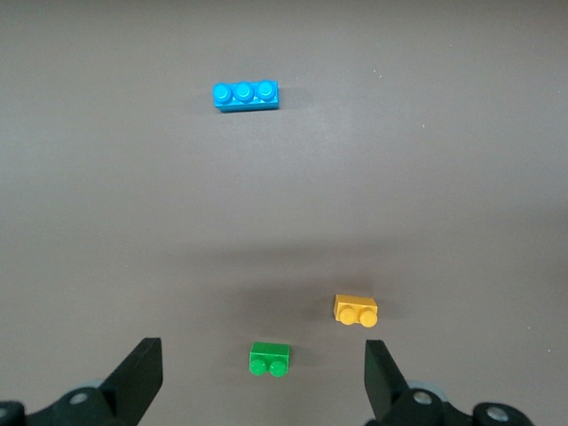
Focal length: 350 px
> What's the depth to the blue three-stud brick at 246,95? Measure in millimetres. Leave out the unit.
479
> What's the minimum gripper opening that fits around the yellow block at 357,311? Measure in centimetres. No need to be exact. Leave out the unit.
4
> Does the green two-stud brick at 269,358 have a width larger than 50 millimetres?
yes
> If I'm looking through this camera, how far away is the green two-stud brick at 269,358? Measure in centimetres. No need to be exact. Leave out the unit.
55
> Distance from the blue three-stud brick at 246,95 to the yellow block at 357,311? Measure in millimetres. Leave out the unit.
358
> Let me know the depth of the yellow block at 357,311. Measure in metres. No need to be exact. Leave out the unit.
0.53
